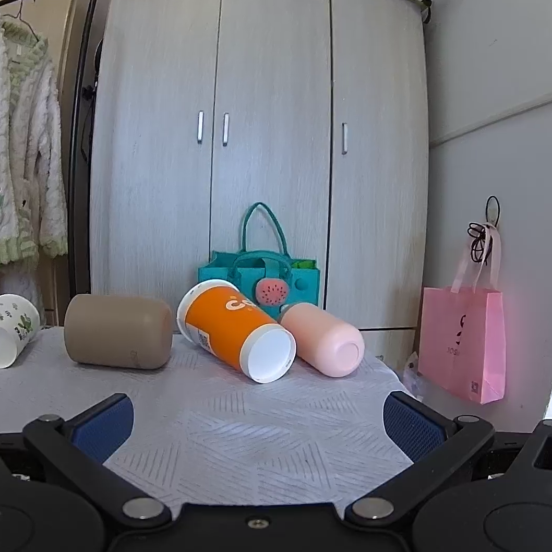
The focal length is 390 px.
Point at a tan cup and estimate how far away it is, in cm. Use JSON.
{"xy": [119, 330], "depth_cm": 37.0}
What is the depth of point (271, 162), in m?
1.060
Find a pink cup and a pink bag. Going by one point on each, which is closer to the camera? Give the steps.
Pink cup: pixel (324, 339), depth ~ 39.3 cm
Pink bag: pixel (461, 344), depth ~ 86.3 cm
Depths: 39.3 < 86.3
Closer: pink cup
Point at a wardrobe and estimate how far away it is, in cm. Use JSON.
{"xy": [263, 154], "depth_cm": 105.2}
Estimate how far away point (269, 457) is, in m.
0.256
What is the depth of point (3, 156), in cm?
69.6
